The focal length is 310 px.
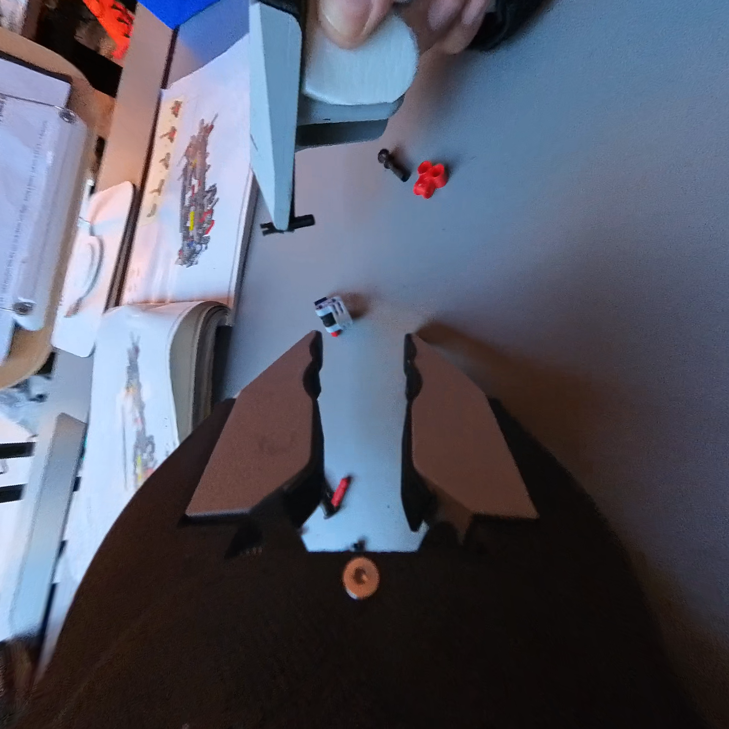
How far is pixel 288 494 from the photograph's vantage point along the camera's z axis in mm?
67

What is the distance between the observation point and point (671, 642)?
0.095 m

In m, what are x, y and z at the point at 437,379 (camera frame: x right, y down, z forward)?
(0.024, 0.005, 0.102)

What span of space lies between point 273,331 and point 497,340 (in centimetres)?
14.3

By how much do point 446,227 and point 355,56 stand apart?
76 mm

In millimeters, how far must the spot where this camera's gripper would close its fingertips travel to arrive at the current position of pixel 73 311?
474

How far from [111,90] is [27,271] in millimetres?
2075

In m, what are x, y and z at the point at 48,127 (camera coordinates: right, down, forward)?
(-0.301, -0.225, 0.291)

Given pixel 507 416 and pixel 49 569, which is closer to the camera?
pixel 507 416

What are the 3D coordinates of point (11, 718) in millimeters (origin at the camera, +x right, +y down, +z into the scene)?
(-373, 374, 323)

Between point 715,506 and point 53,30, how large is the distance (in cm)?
226.4

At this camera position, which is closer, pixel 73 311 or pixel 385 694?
pixel 385 694

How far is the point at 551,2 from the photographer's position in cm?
14.2

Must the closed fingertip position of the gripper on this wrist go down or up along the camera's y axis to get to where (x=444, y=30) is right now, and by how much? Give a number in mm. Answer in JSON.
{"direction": "up", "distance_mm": 132}

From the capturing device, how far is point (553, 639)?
0.043 meters

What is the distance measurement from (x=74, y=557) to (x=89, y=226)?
0.415 m

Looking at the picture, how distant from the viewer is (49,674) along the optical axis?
4.3cm

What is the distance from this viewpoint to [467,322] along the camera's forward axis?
0.142 meters

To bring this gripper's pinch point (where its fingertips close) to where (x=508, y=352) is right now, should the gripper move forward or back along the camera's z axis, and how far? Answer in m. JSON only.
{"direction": "back", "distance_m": 0.021}

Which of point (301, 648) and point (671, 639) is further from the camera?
point (671, 639)

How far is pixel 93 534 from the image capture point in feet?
0.951

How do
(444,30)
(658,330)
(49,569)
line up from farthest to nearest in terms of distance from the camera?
1. (49,569)
2. (444,30)
3. (658,330)

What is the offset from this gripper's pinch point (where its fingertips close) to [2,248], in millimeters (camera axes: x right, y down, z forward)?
(-321, -88, 119)

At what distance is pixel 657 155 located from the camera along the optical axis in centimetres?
11.4

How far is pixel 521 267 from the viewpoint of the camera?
0.438ft

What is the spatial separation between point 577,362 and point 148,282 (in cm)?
36.3

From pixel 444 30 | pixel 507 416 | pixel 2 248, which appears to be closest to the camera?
pixel 507 416
